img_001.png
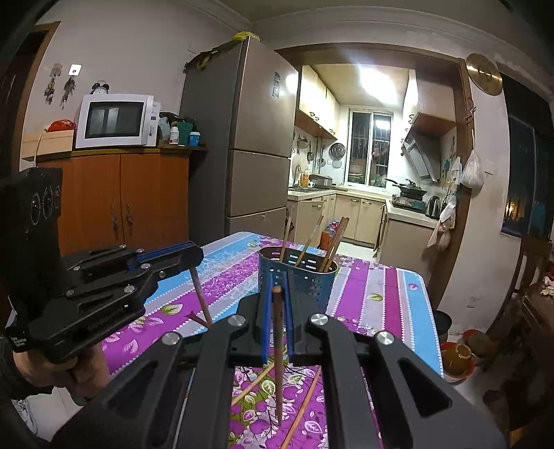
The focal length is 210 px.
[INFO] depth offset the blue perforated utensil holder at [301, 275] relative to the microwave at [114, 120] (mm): -257
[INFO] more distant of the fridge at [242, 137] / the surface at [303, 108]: surface at [303, 108]
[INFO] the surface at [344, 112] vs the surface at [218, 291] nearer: surface at [218, 291]
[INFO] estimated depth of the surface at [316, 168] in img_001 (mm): 3531
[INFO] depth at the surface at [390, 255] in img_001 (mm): 1587
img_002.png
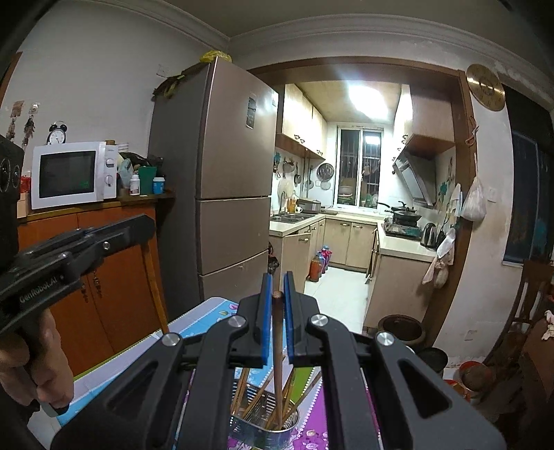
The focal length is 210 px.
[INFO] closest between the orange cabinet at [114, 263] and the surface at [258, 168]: orange cabinet at [114, 263]
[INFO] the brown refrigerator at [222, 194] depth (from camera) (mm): 951
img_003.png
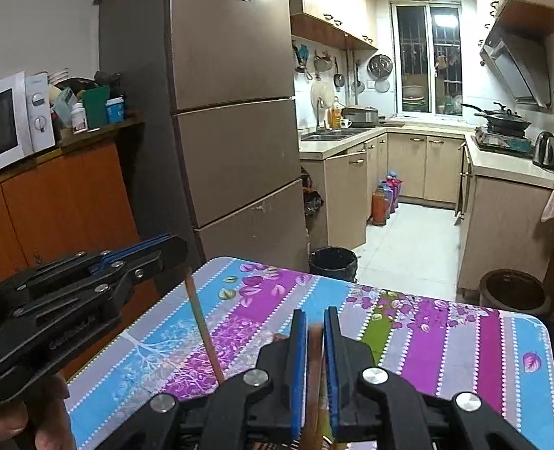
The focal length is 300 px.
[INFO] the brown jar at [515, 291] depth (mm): 1130
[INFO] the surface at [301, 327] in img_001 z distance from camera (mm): 77
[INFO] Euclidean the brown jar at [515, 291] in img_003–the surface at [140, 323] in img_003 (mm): 1586
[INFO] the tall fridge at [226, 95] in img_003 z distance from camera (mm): 863
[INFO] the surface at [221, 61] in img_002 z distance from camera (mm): 734
